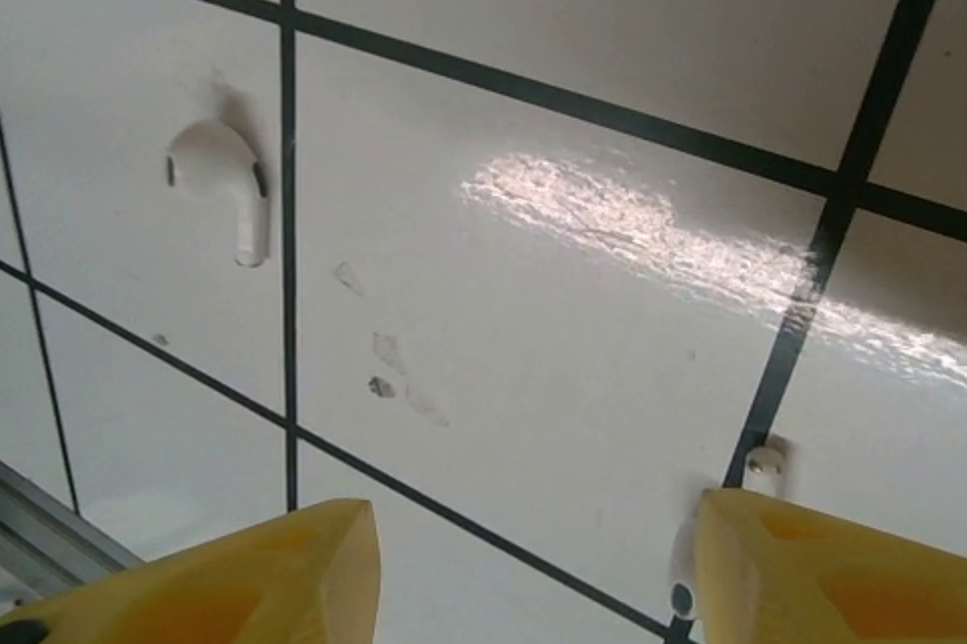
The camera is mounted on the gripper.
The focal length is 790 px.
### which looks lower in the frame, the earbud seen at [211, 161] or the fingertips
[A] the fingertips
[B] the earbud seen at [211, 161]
A

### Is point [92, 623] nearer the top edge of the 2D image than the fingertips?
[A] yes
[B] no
B

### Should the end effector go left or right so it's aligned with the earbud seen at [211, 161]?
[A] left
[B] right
A

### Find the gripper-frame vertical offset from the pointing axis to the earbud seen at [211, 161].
Up 0.018m

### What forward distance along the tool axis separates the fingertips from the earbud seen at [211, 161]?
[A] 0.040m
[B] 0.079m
B

